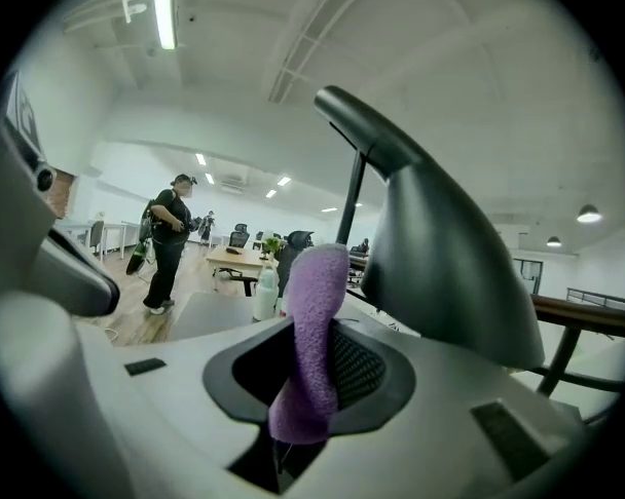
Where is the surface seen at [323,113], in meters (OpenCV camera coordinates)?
(0.013, -0.159, 0.143)

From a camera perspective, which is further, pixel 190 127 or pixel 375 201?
pixel 375 201

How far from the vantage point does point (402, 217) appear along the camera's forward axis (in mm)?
85

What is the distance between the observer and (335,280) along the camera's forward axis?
10.0 cm

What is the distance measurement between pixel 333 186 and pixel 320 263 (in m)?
2.897

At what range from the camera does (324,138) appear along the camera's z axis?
2.398m

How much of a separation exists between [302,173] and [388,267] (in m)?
2.688

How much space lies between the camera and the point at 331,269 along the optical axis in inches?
4.01

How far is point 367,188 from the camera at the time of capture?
2.983 m

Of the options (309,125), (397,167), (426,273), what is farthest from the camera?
(309,125)

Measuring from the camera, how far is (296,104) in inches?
81.63

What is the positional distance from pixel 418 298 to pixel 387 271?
24 mm

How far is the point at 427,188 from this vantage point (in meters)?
0.077

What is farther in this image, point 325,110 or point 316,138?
point 316,138

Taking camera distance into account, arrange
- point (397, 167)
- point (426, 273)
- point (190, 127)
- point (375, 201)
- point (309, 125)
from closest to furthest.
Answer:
point (426, 273), point (397, 167), point (190, 127), point (309, 125), point (375, 201)

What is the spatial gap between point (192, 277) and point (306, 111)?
3.770m

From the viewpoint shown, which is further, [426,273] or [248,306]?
[248,306]

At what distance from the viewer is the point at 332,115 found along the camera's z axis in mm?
131

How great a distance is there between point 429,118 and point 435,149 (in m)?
0.750

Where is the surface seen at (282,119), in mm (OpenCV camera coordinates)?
(-506, -2151, 2057)

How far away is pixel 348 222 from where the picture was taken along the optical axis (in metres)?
0.127

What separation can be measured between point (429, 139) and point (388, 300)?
3.562 m

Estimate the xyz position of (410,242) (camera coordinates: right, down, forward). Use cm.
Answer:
(5.4, -0.3, 7.7)
